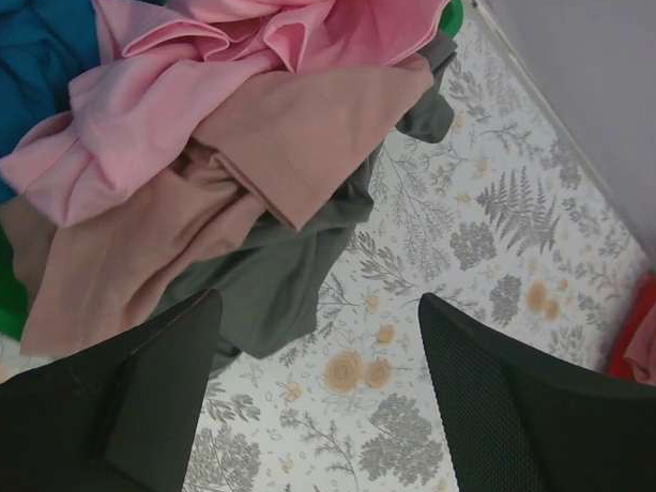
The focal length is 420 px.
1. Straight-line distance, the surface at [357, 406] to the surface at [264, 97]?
Roughly 30.5 centimeters.
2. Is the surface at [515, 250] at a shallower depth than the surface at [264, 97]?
no
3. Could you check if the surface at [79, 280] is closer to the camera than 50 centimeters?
yes
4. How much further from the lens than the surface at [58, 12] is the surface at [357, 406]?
It's 20.6 centimeters farther away.
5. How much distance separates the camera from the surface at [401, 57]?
Somewhere near 22.5 centimeters.
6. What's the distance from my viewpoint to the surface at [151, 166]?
Close to 17.2 centimeters.
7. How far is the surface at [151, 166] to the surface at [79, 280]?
Straight line: 6.6 centimeters.
